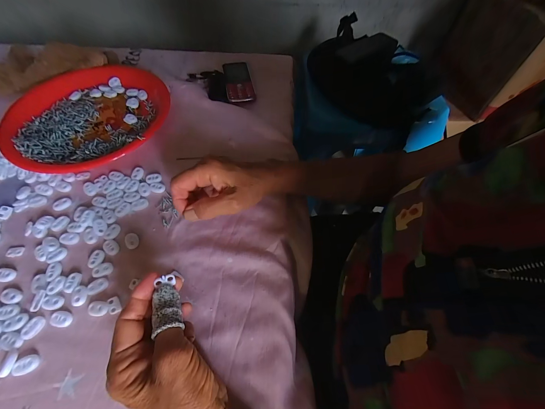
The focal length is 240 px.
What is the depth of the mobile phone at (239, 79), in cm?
47.3
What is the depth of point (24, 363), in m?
0.240
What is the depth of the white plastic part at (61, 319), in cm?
26.3
